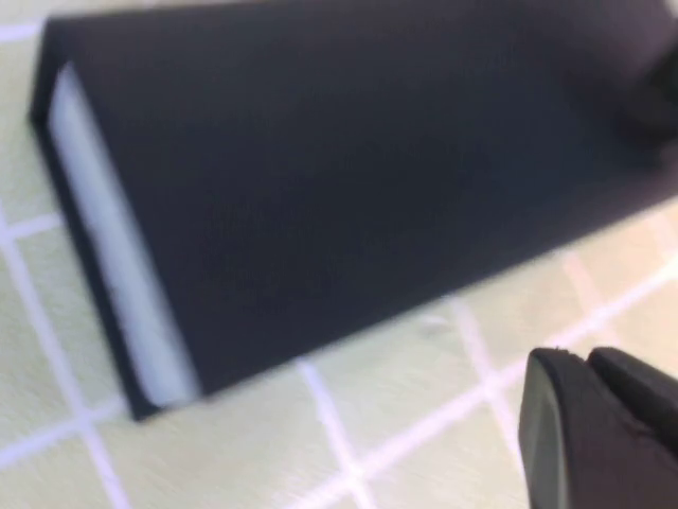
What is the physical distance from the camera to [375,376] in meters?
0.165

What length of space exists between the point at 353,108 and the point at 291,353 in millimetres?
52

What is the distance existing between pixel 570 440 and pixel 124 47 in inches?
3.75

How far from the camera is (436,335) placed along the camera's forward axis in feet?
0.579

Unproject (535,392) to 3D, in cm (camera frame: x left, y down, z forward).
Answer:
(-3.3, 2.2, 10.7)

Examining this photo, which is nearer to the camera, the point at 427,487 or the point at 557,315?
the point at 427,487

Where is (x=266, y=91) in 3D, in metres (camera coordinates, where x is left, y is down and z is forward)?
(0.013, -0.033, 0.123)

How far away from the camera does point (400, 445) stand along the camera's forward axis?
6.46 inches

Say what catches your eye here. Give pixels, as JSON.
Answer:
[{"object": "glasses case", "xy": [350, 180]}]

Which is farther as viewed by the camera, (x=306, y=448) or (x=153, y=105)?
(x=306, y=448)

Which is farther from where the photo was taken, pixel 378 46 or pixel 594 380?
pixel 378 46

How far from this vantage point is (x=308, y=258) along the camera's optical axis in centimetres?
11.8

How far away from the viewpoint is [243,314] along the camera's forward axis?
0.363 ft

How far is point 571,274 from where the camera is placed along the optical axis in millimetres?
205

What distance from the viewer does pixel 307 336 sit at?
0.115 metres

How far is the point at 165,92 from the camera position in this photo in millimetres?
115

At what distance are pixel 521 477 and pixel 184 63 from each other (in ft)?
0.453
